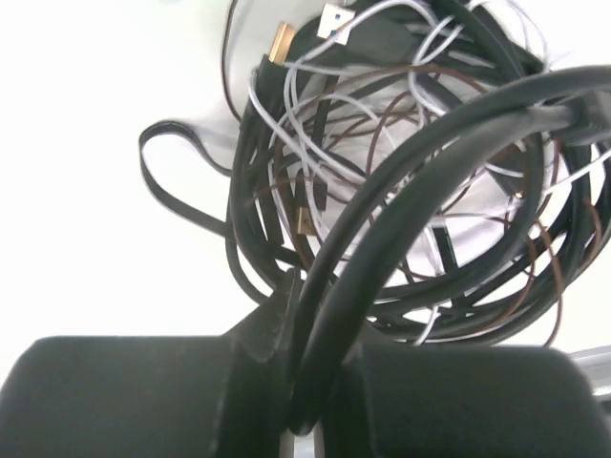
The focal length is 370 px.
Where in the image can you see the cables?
[400,191]

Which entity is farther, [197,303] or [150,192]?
[197,303]

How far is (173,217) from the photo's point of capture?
0.807 ft

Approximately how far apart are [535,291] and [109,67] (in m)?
0.270

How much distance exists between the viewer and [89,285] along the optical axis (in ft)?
0.890

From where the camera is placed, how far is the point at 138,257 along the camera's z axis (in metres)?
0.259

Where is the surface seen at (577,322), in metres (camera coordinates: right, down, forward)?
(0.188, 0.067, 0.264)

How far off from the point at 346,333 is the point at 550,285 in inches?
7.07

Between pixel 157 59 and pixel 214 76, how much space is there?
0.112 ft

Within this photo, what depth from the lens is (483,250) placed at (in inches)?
9.58

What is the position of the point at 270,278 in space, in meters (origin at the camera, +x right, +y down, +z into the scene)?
(-0.021, 0.026, 0.200)

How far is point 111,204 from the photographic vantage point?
0.809 ft

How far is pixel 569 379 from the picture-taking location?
0.033m

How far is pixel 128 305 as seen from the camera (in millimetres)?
274

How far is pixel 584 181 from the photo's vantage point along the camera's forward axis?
18.2cm

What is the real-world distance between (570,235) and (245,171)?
167 millimetres

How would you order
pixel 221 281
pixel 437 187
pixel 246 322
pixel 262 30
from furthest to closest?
pixel 221 281 → pixel 262 30 → pixel 246 322 → pixel 437 187
